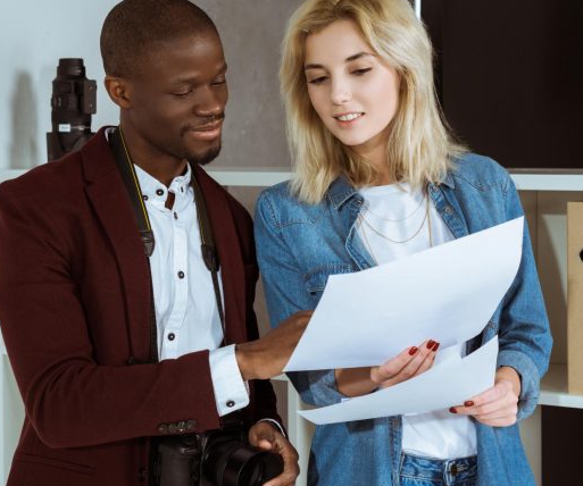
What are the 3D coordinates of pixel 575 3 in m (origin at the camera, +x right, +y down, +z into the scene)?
(0.84, -0.70, 3.08)

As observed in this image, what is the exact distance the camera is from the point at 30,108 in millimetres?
2304

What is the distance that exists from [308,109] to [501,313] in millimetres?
436

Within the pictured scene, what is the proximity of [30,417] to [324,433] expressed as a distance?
0.46 m

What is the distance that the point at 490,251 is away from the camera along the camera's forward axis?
1.31 meters

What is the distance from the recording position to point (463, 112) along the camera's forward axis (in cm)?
330

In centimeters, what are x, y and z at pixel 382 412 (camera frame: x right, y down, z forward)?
(12, 22, 138)

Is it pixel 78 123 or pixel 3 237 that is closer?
pixel 3 237

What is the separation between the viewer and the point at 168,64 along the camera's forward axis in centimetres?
141

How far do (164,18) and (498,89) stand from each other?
6.57 ft

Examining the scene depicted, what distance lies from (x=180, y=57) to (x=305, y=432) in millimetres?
894

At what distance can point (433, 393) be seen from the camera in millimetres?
1335

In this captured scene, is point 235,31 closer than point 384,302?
No

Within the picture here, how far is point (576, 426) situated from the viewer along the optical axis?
10.1 feet

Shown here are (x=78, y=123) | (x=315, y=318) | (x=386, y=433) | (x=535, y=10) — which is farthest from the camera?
(x=535, y=10)

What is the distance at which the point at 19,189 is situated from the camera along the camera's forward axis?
1391mm

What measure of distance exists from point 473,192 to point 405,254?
15 cm

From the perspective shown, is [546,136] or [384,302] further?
[546,136]

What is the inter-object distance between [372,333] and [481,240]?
0.18 meters

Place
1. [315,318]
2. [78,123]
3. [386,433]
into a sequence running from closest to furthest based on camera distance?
[315,318] → [386,433] → [78,123]

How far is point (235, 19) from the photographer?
10.9ft

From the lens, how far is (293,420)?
2.05 metres

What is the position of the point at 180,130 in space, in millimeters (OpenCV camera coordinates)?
(-152, -154, 1419)
